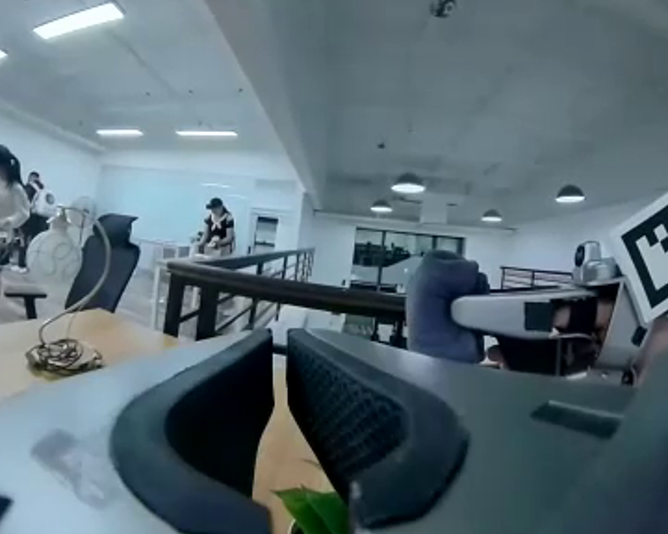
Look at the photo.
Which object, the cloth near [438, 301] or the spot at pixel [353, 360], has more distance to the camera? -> cloth near [438, 301]
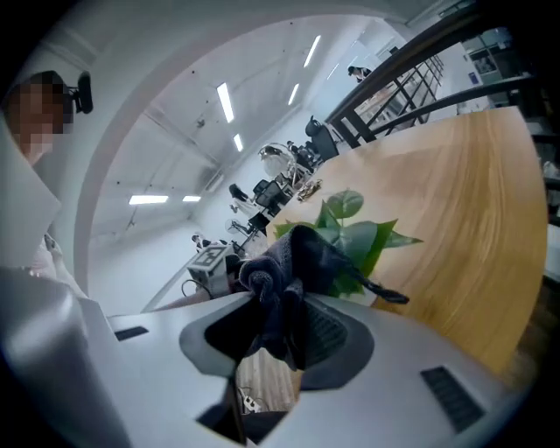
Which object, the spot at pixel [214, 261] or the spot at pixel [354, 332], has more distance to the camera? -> spot at pixel [214, 261]
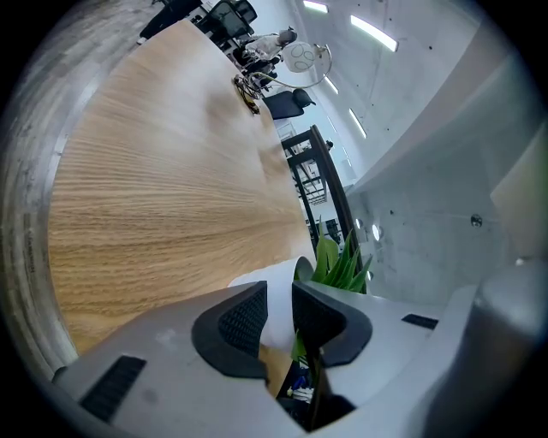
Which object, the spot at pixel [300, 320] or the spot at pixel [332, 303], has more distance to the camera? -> spot at pixel [300, 320]
